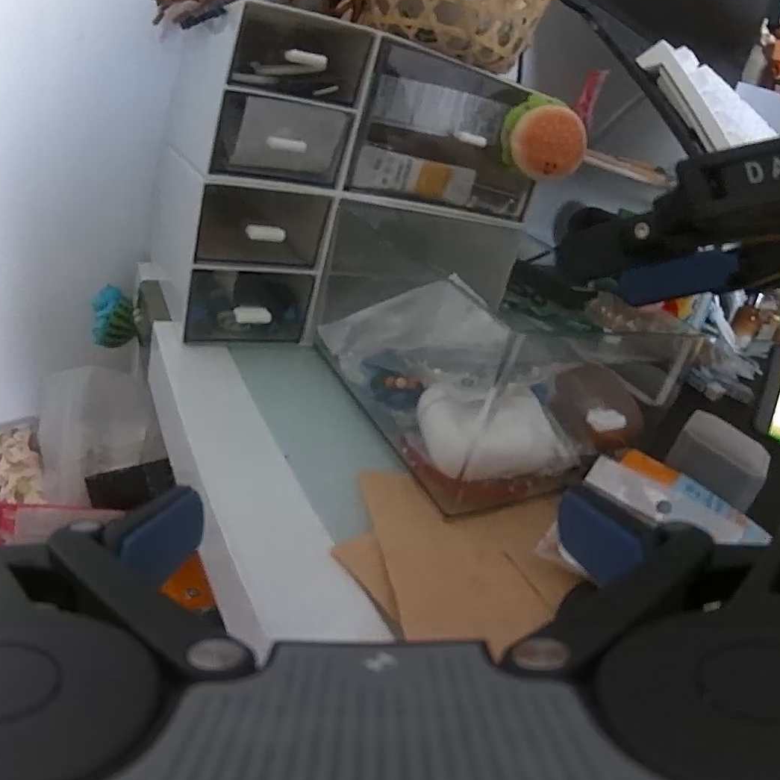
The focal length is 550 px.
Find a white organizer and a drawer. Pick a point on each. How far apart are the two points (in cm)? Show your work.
White organizer: pixel (390, 125), depth ≈ 28.9 cm
Drawer: pixel (248, 225), depth ≈ 27.4 cm
Offset in the image plane ≈ 9.6 cm
Depth offset = 28.9 − 27.4 = 1.5 cm
Straight-line distance = √(offset in the image plane² + depth offset²) = √(9.6² + 1.5²) = 9.7 cm
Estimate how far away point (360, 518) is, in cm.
20.9
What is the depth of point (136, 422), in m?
0.382
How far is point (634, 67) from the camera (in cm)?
34.2
